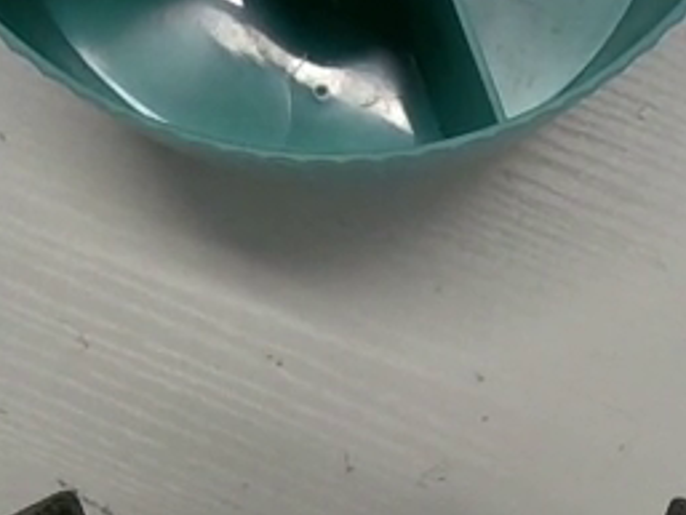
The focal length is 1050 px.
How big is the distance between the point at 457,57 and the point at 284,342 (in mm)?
102

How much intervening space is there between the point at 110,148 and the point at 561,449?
5.19 inches

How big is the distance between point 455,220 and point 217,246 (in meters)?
0.06

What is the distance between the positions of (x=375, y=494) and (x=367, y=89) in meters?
0.10

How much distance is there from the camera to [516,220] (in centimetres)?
25.7

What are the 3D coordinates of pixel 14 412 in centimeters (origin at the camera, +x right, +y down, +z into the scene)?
(-8.0, 3.8, 25.8)

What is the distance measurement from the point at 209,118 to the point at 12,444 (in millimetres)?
96

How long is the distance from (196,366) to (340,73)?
7.8cm

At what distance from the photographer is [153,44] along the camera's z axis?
0.23m

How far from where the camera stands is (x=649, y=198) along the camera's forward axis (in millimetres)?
256

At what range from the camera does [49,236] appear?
25.9cm

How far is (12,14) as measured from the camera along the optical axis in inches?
7.30

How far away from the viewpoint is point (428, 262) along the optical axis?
0.843 ft

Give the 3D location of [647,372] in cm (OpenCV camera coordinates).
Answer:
(7.6, 2.8, 25.6)

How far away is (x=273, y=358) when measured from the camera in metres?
0.26

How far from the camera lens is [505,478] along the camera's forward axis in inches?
10.07

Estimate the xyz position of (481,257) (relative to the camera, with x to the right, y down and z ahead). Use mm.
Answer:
(34, 0, 257)

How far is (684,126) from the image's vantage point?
0.841 feet
